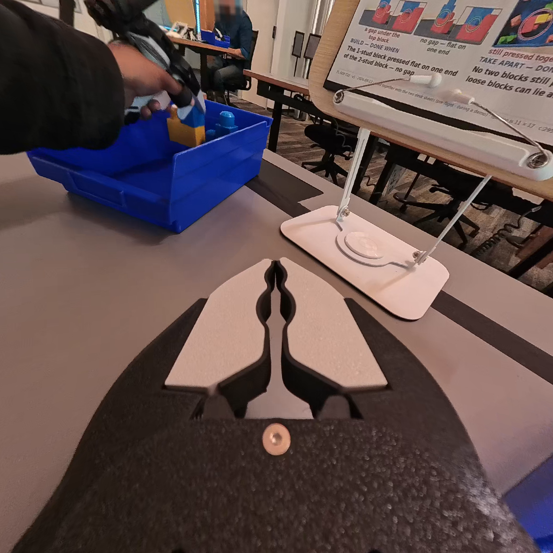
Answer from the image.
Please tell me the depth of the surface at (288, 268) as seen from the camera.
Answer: It's roughly 4.5 inches from the lens.
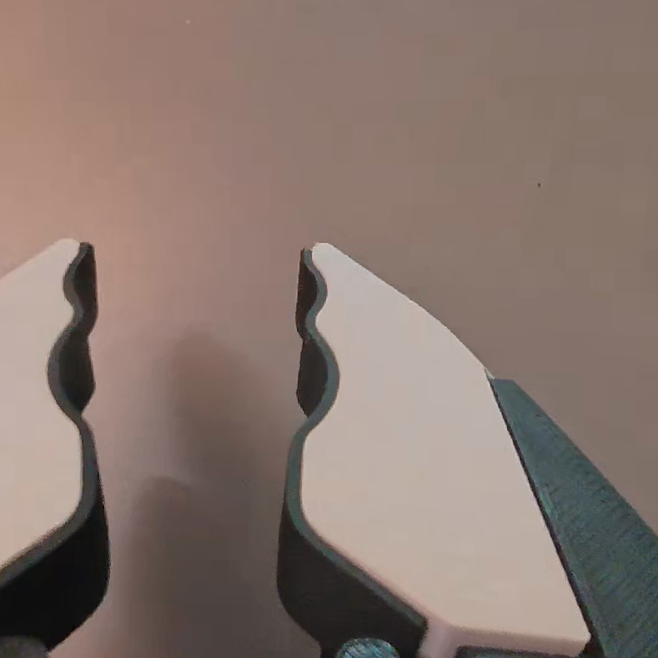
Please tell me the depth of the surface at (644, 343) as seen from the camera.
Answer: It's roughly 6.9 inches from the lens.
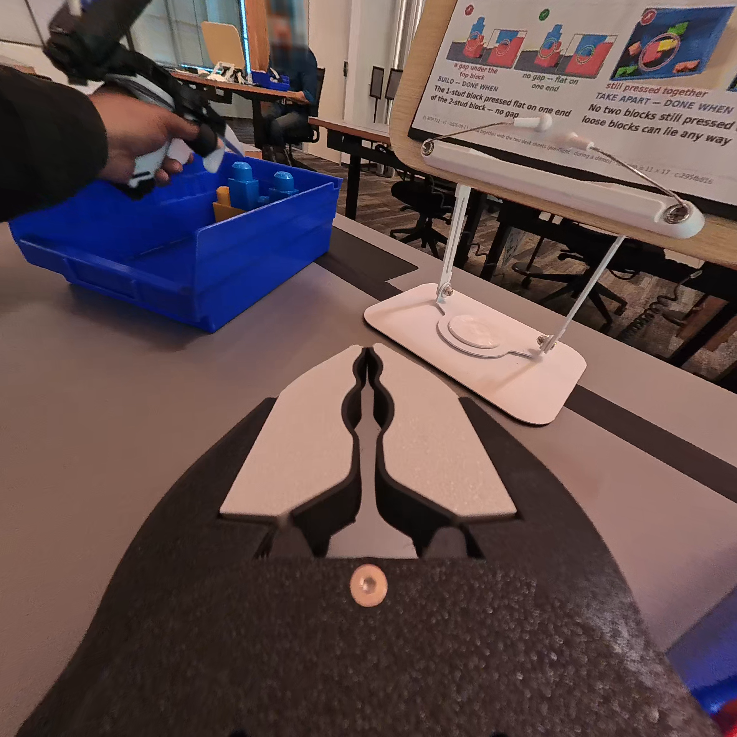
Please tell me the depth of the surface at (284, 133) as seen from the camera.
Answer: It's roughly 125.1 inches from the lens.
